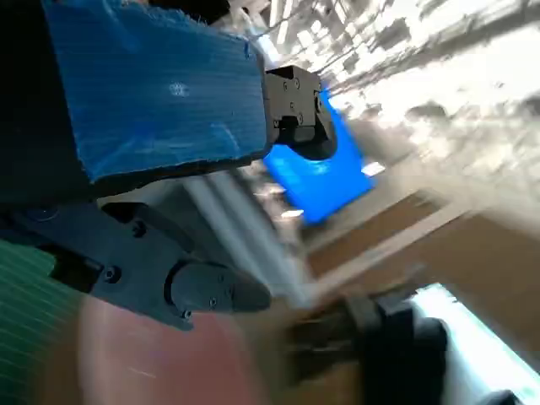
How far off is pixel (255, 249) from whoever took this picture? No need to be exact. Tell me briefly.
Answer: The range from the camera to pixel (255, 249) is 124 centimetres.
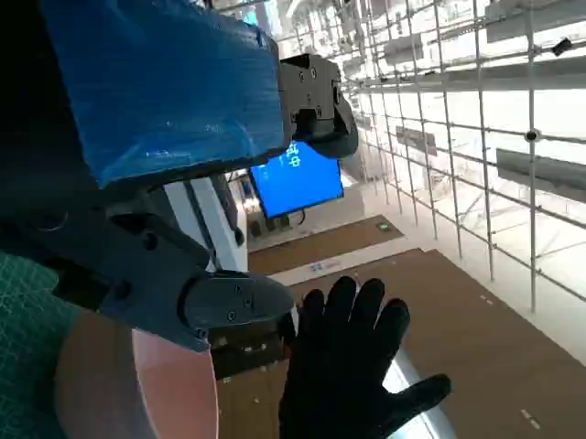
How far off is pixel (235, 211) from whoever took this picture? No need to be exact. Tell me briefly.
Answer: The range from the camera to pixel (235, 211) is 143 centimetres.
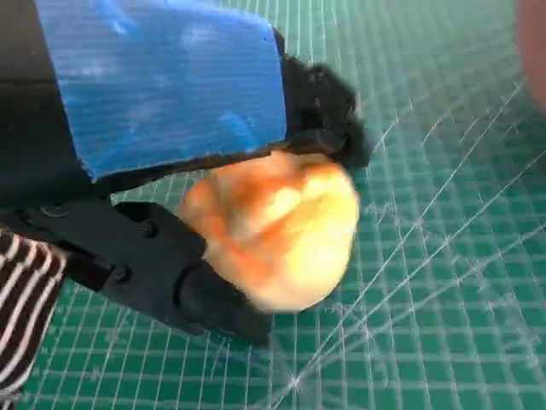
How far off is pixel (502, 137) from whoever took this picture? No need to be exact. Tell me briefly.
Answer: The range from the camera to pixel (502, 137) is 19 centimetres.
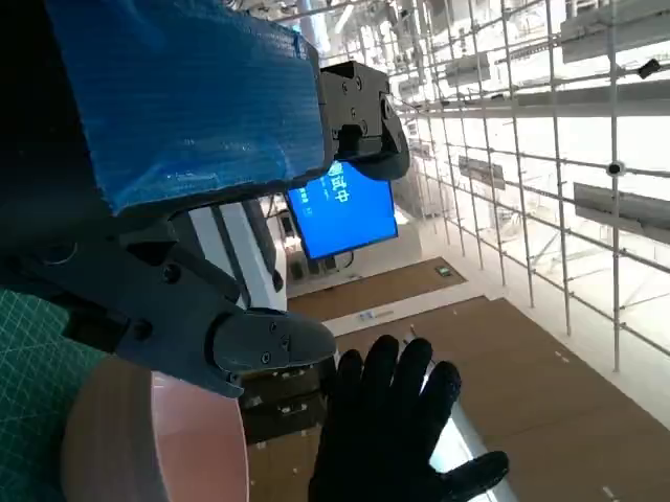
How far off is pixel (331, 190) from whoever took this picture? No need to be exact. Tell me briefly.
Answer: The range from the camera to pixel (331, 190) is 143 centimetres.
